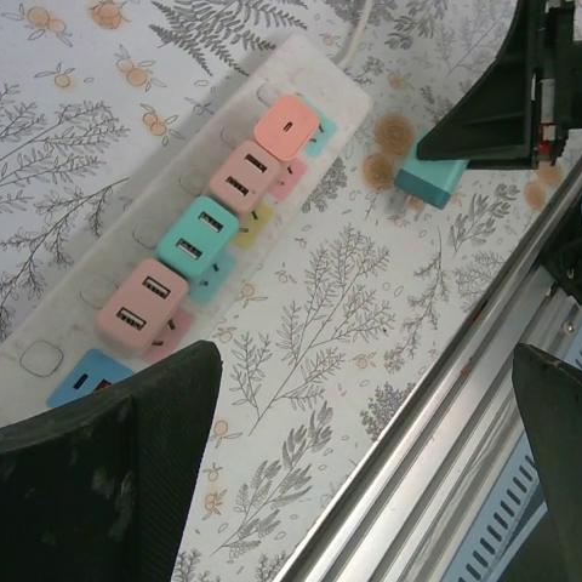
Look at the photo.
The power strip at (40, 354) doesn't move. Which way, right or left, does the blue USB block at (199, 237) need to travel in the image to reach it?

Left

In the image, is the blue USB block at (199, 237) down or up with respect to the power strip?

Up

